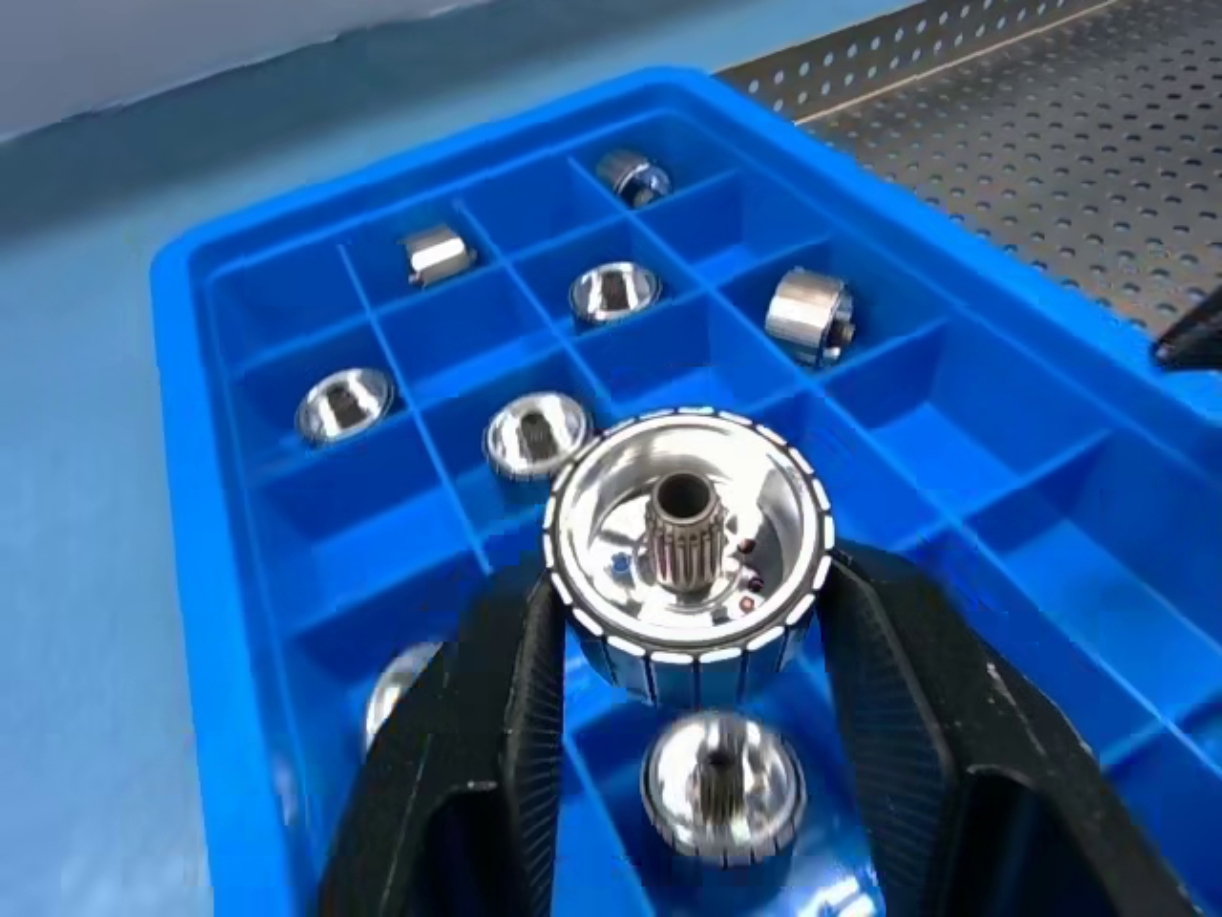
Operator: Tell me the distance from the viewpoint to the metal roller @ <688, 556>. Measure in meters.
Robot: 0.095 meters
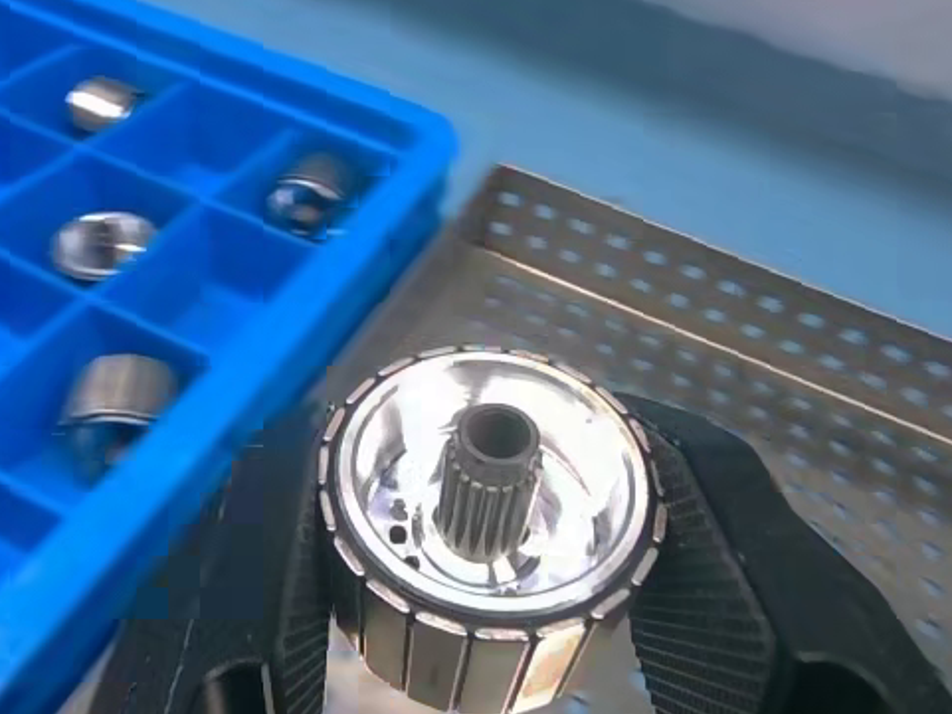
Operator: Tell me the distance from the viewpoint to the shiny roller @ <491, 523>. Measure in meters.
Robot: 0.074 meters
